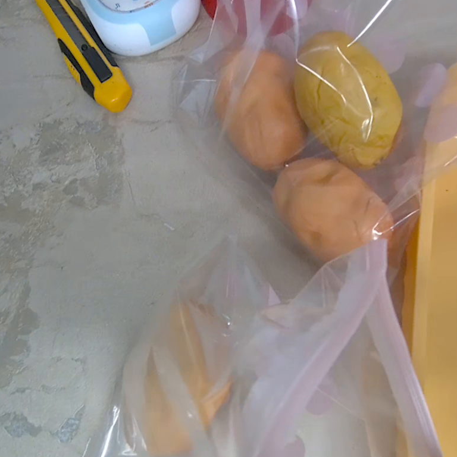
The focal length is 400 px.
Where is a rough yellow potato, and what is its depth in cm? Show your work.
Pixel: (350, 106)
Edges: (301, 47), (392, 148)
Size in the image = sqrt((392 - 301)^2 + (148 - 47)^2) = 136 px
Real size: about 8.7 cm
Distance = focal length * real size / size in the image = 400 * 8.7 / 136 = 25.6 cm
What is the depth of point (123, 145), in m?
0.341
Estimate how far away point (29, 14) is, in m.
0.371
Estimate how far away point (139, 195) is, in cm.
33.0
